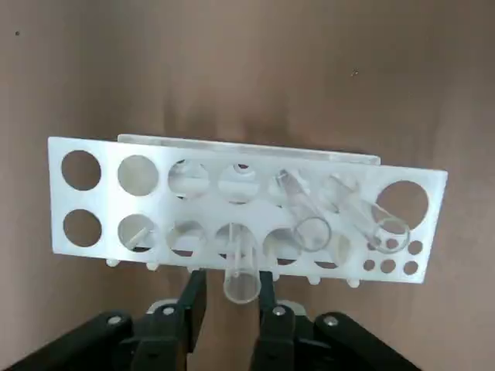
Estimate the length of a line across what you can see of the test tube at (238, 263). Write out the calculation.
Actual size: about 1.5 cm
Endpoints: (227, 263), (257, 263)
Apparent size = 257 - 227 = 30 px
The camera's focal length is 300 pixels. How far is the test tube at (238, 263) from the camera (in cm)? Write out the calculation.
Distance from the camera = focal length * actual size / apparent size = 300 * 1.5 / 30 = 15.0 cm
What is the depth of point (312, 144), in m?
0.257
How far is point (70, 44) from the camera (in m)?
0.243
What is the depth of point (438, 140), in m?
0.255
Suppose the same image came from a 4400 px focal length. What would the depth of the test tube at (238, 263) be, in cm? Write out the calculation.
Distance from the camera = focal length * actual size / apparent size = 4400 * 1.5 / 30 = 220.0 cm
